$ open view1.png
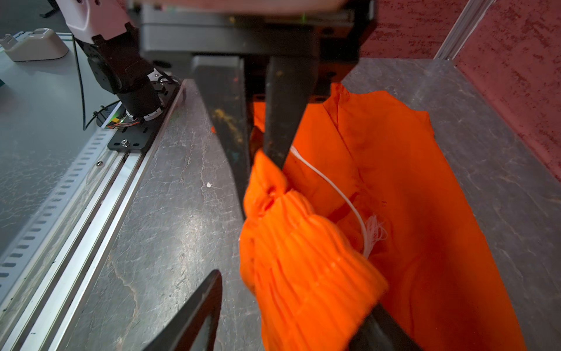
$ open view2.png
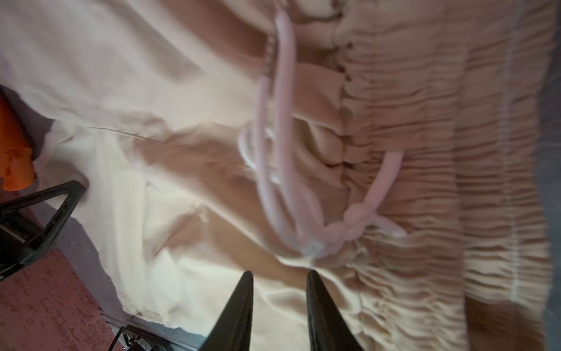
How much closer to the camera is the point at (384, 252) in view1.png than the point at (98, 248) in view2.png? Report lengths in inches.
2.1
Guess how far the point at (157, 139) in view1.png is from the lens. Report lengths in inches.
14.9
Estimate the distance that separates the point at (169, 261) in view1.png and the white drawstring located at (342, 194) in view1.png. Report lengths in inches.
10.2
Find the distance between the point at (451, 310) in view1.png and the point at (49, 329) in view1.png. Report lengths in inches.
17.9
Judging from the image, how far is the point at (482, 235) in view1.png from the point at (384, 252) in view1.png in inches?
5.2
